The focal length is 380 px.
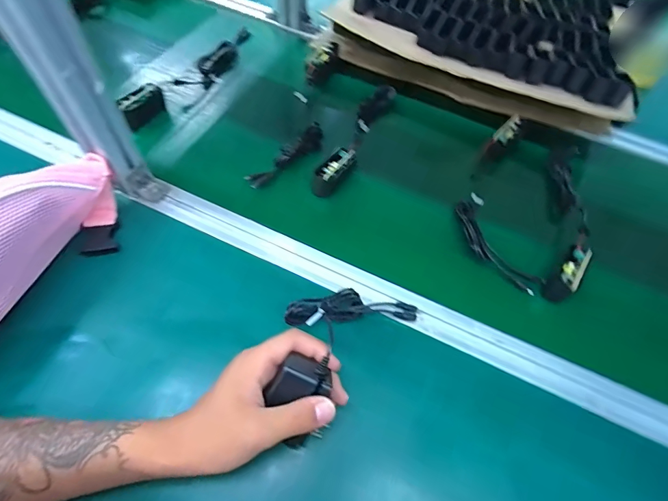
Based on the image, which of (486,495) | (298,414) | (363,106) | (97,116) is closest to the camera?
(298,414)

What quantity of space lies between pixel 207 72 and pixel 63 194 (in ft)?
1.095

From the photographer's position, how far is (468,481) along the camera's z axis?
35.3 cm

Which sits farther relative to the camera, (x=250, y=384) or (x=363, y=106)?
(x=363, y=106)

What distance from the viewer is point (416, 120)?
2.183ft

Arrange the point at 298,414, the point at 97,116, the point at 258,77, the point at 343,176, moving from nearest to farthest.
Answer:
the point at 298,414
the point at 97,116
the point at 343,176
the point at 258,77

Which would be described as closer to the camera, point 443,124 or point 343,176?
point 343,176

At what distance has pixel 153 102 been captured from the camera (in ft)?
1.829

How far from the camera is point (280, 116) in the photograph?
1.930ft

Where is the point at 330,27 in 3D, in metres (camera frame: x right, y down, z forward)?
(-0.004, -0.411, 0.702)

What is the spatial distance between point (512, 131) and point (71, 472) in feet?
2.102

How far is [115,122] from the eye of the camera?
0.413 metres

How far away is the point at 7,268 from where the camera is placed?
36.5 cm

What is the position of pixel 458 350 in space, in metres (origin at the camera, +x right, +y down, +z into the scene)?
(0.131, 0.104, 0.394)

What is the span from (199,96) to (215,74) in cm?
4.9

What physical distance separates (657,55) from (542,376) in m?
0.697

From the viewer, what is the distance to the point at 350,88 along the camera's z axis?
628 mm

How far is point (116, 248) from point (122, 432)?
0.732ft

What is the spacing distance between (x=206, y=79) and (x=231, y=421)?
53.2 centimetres

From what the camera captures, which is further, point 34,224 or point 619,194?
point 619,194

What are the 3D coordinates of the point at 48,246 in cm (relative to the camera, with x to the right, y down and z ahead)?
(-29.6, -0.5, 40.7)

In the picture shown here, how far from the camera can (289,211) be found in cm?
51.9

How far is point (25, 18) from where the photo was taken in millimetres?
307
